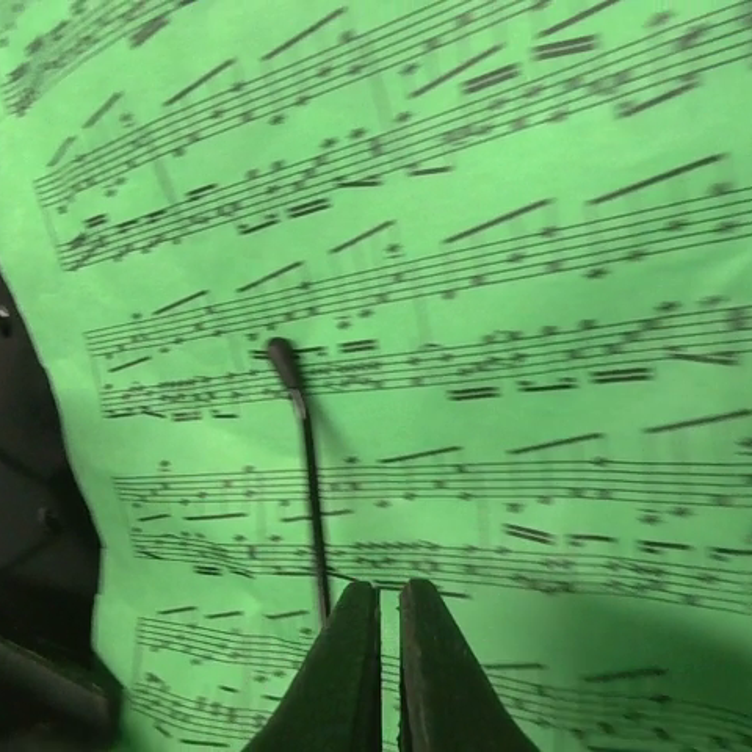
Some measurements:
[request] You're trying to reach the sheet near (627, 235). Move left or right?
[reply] right
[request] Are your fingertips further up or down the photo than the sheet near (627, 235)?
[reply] down
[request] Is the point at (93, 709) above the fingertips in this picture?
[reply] no
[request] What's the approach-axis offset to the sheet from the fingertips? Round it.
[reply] about 0.03 metres
